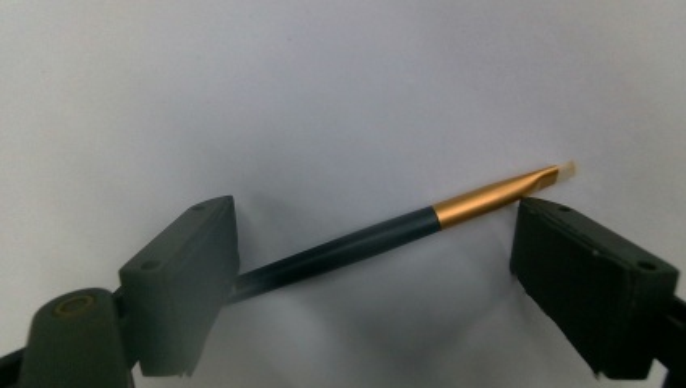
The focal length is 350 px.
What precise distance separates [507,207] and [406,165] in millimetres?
31

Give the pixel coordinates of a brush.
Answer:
[389,235]

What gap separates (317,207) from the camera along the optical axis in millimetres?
101

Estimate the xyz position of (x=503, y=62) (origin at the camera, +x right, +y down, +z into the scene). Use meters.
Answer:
(0.046, -0.038, 0.101)

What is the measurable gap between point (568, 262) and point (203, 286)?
0.072 m

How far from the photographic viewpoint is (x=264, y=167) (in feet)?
0.332

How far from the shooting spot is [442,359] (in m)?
0.099

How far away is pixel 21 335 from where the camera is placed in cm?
10.2

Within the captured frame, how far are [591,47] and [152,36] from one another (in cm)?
12.7

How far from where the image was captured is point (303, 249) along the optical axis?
0.331 feet

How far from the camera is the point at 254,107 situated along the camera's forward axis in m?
0.101

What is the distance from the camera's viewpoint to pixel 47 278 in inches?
4.02

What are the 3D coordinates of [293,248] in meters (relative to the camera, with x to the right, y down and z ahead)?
(-0.014, 0.016, 0.101)

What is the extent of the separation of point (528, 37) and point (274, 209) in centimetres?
8.8

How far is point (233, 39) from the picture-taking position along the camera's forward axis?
102mm
